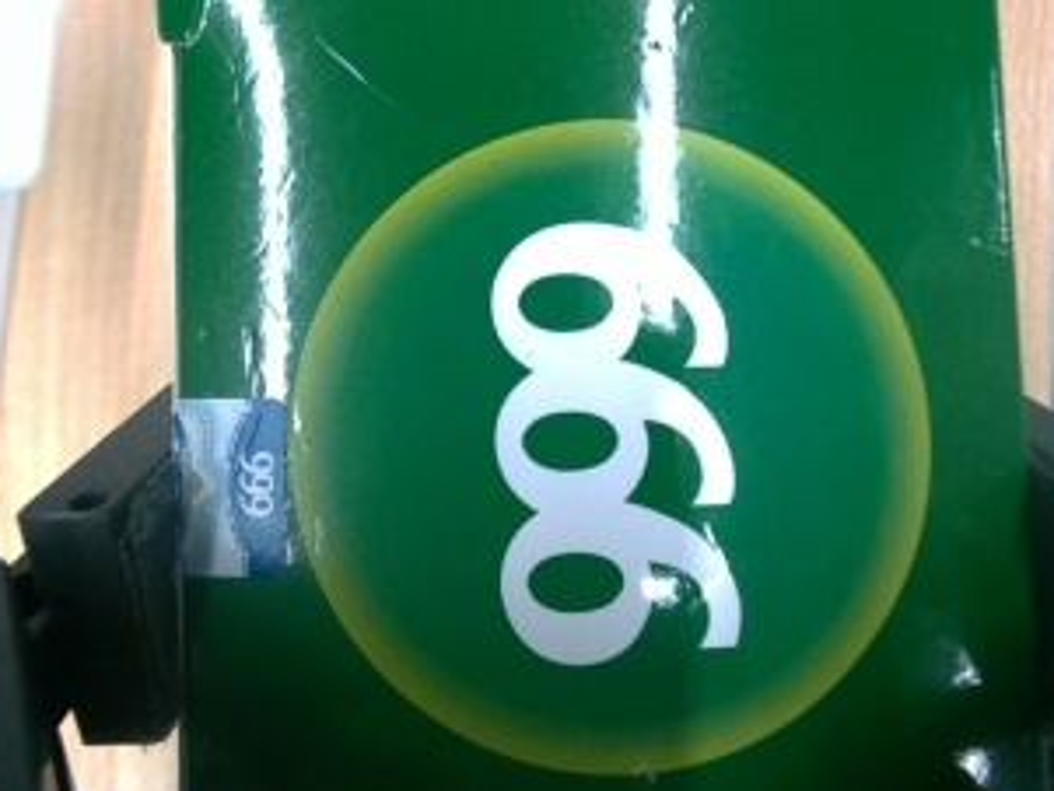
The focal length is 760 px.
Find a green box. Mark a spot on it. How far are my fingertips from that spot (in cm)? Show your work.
Where the fingertips would meet: at (593, 433), depth: about 11.2 cm
Green box: at (600, 425), depth: about 7.2 cm
Ahead = object depth - fingertip depth = 7.2 - 11.2 = -4.0 cm
Right of the fingertips: about -0.3 cm
Down from the fingertips: about -0.1 cm
Straight-line distance = sqrt(ahead^2 + right^2 + down^2) = sqrt((-4.0)^2 + (-0.3)^2 + (-0.1)^2) = 4.0 cm
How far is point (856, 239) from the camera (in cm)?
7.3
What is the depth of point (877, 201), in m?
0.073
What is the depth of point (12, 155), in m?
0.097
